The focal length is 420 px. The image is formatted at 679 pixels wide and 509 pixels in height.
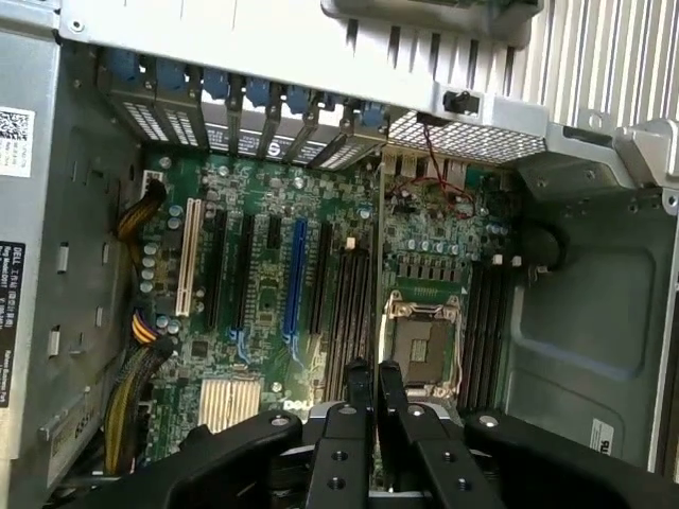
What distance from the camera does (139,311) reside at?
0.281 meters

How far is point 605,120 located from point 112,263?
31.7 centimetres

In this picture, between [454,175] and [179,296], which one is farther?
[454,175]

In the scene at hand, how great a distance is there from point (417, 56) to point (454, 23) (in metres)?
0.046

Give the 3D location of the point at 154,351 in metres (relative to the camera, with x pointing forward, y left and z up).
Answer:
(0.244, 0.108, -0.054)

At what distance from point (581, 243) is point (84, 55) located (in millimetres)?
338

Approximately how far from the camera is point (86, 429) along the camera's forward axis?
10.01 inches

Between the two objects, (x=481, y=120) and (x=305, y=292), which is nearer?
(x=481, y=120)

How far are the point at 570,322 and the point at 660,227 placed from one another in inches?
3.95

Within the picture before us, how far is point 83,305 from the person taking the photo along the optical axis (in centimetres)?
22.2

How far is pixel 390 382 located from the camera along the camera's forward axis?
0.445 feet

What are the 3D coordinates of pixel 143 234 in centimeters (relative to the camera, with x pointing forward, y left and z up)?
(30.5, 14.3, 1.8)

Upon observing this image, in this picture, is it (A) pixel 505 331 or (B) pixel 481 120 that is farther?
(A) pixel 505 331

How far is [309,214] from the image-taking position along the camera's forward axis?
0.337 metres

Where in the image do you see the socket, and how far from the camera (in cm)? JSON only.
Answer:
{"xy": [422, 341], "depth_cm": 36.5}

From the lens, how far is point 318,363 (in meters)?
0.343

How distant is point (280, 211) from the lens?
331 millimetres

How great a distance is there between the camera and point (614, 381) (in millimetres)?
277
